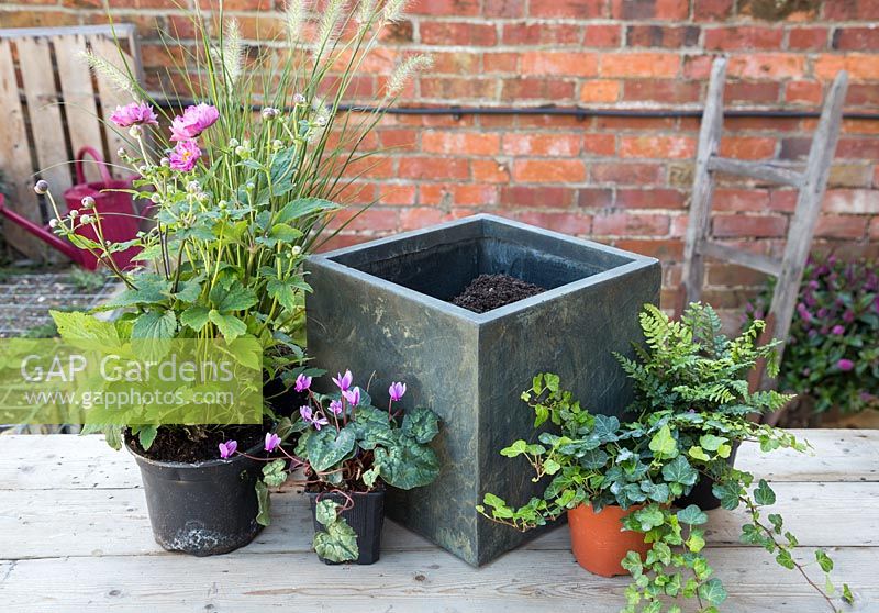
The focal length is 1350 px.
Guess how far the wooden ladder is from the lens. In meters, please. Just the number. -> 3.26
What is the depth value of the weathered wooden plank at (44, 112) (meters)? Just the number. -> 3.49
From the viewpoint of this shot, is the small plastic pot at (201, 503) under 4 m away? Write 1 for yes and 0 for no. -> 1
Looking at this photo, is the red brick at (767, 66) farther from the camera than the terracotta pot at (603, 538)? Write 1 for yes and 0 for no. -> 1
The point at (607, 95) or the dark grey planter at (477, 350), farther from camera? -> point at (607, 95)
